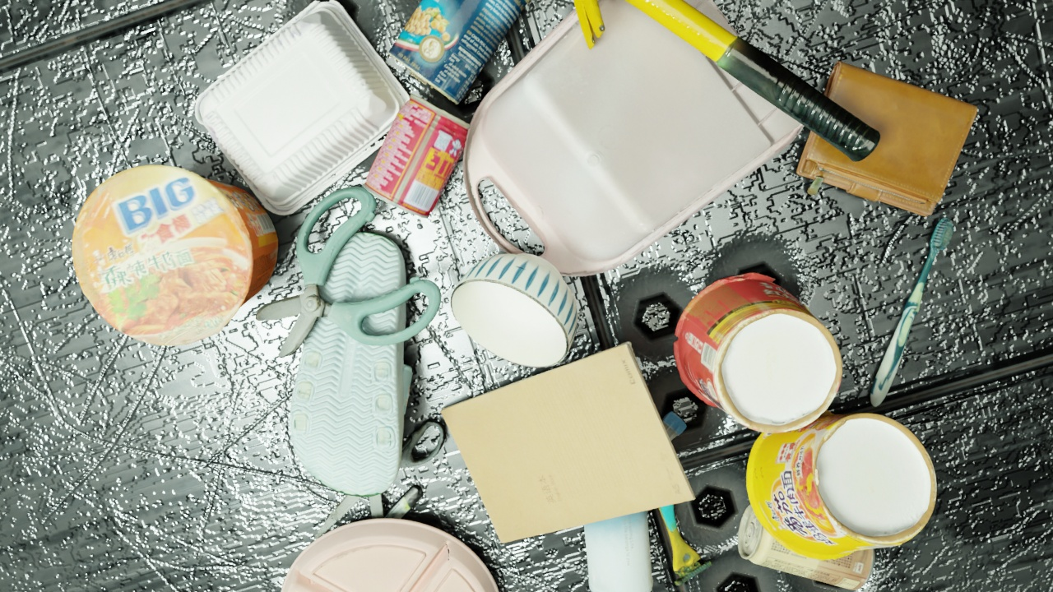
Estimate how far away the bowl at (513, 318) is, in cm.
68.9
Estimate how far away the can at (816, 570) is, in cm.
73.9
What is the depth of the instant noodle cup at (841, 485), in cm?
67.4
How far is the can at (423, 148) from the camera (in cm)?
67.9
